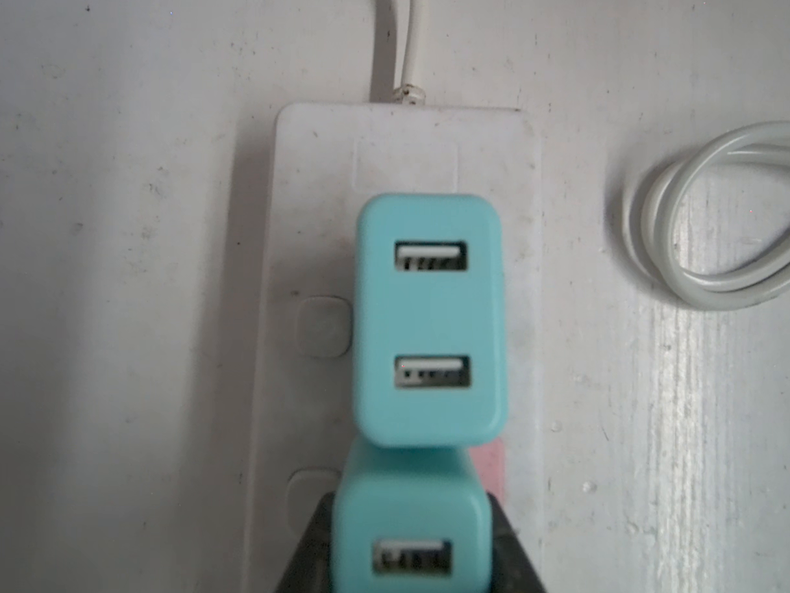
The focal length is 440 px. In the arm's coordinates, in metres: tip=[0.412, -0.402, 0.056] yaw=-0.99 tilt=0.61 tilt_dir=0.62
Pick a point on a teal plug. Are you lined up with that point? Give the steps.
Teal plug: pixel (411, 514)
Spot straight below the gripper: (403, 515)
Offset right in the picture ≈ 0.002 m
Offset up in the picture ≈ 0.011 m
Picture right, in the arm's axes = (cos(yaw), sin(yaw)) = (cos(-0.99), sin(-0.99)) = (0.549, -0.836)
Picture up, in the arm's axes = (-sin(yaw), cos(yaw)) = (0.836, 0.549)
Move = offset right × picture right + offset up × picture up = 0.002 × (0.549, -0.836) + 0.011 × (0.836, 0.549) = (0.010, 0.004) m
Goal = tip + move = (0.412, -0.402) + (0.010, 0.004) = (0.422, -0.398) m
Length of the move = √(0.010² + 0.004²) = 0.011 m
Lined up (within 0.02 m)? 0.011 < 0.02, so yes
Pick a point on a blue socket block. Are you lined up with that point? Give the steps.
Blue socket block: pixel (429, 300)
Spot straight below the gripper: (403, 515)
Offset right in the picture ≈ 0.005 m
Offset up in the picture ≈ 0.042 m
Picture right, in the arm's axes = (cos(yaw), sin(yaw)) = (cos(-0.99), sin(-0.99)) = (0.549, -0.836)
Picture up, in the arm's axes = (-sin(yaw), cos(yaw)) = (0.836, 0.549)
Move = offset right × picture right + offset up × picture up = 0.005 × (0.549, -0.836) + 0.042 × (0.836, 0.549) = (0.038, 0.019) m
Goal = tip + move = (0.412, -0.402) + (0.038, 0.019) = (0.450, -0.383) m
Length of the move = √(0.038² + 0.019²) = 0.042 m
Lined up (within 0.02 m)? 0.042 ≥ 0.02, so no
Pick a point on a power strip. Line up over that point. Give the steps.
Power strip: pixel (351, 151)
Spot straight below the gripper: (403, 515)
Offset right in the picture ≈ -0.015 m
Offset up in the picture ≈ 0.084 m
Picture right, in the arm's axes = (cos(yaw), sin(yaw)) = (cos(-0.99), sin(-0.99)) = (0.549, -0.836)
Picture up, in the arm's axes = (-sin(yaw), cos(yaw)) = (0.836, 0.549)
Move = offset right × picture right + offset up × picture up = -0.015 × (0.549, -0.836) + 0.084 × (0.836, 0.549) = (0.062, 0.059) m
Goal = tip + move = (0.412, -0.402) + (0.062, 0.059) = (0.474, -0.343) m
Length of the move = √(0.062² + 0.059²) = 0.086 m
Lined up already (within 0.02 m)? 0.086 ≥ 0.02, so no
